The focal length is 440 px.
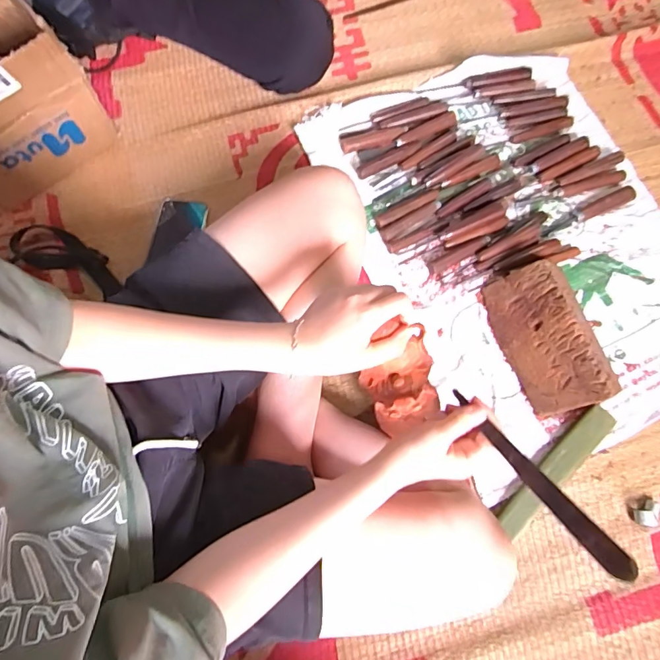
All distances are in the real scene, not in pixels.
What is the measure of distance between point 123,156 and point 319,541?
69.9cm

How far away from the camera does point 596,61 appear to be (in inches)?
31.44

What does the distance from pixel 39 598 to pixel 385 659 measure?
1.542 ft

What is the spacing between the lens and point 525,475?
0.390 metres

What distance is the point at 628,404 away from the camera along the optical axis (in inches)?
25.00

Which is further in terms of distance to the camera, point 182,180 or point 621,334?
point 182,180

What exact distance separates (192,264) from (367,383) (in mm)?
236

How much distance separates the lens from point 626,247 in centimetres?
70.3

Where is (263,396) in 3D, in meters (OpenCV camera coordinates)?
(-0.083, 0.082, 0.551)

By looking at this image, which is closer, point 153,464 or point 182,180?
point 153,464

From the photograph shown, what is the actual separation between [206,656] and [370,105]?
0.779 metres

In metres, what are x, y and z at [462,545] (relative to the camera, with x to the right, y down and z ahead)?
(0.144, 0.233, 0.480)

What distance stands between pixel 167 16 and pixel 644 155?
0.836 meters

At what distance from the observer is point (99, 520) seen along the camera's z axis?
30.6 cm

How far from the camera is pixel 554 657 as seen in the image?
21.90 inches

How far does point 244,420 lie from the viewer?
0.661 m

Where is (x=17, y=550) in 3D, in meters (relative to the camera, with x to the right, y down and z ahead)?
(-0.186, 0.131, 0.263)

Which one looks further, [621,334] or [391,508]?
[621,334]

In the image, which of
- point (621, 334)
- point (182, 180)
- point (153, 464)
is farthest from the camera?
point (182, 180)

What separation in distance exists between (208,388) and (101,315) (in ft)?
0.481

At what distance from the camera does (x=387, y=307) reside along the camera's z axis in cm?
39.8

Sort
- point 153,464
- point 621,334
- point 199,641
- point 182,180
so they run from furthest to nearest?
1. point 182,180
2. point 621,334
3. point 153,464
4. point 199,641

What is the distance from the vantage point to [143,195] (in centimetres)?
74.6
